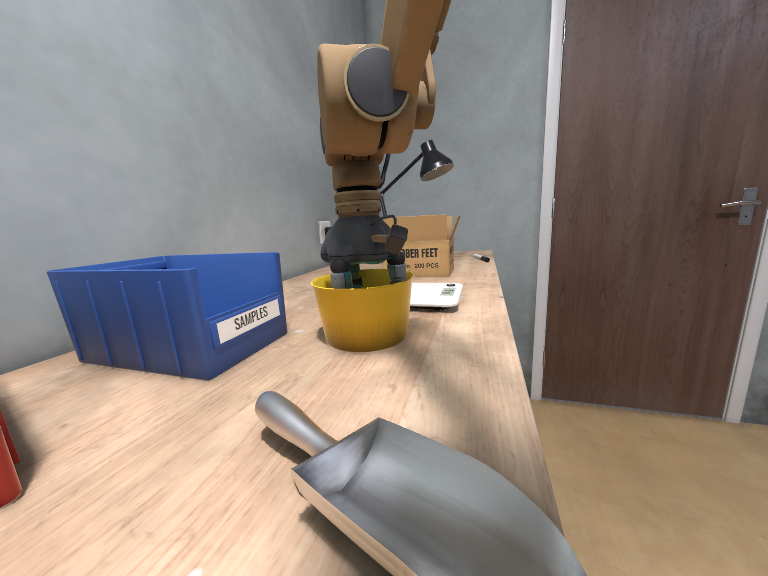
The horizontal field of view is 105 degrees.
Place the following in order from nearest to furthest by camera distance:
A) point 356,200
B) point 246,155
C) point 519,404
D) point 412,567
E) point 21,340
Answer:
point 412,567
point 519,404
point 356,200
point 21,340
point 246,155

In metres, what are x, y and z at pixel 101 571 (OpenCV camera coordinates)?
(-0.139, 0.140, 0.146)

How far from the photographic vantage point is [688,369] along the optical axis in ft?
4.72

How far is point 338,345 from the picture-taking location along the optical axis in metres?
0.38

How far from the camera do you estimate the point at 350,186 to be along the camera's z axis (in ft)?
1.18

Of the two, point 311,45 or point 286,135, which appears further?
point 311,45

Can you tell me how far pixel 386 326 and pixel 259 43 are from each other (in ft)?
2.96

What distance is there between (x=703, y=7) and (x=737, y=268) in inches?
41.59

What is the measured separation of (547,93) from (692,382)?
1.54 m

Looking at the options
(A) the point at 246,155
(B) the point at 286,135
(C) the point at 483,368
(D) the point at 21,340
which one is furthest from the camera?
(B) the point at 286,135

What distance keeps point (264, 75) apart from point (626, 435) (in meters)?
2.02

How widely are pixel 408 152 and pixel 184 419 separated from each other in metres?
1.62

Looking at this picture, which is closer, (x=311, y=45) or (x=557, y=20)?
(x=311, y=45)

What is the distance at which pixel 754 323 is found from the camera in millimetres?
1309

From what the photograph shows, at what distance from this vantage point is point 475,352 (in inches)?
13.96

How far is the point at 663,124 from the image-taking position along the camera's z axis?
1.26 metres

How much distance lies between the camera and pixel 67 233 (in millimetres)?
438

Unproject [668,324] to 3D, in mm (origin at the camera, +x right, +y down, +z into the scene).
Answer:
(1360, 174, 1421)

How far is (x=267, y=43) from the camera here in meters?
0.84

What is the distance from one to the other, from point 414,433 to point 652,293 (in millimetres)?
1754

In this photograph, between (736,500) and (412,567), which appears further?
(736,500)

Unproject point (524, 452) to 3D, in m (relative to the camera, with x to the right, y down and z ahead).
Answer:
(0.096, 0.112, 0.203)

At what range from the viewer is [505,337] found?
39.2 centimetres
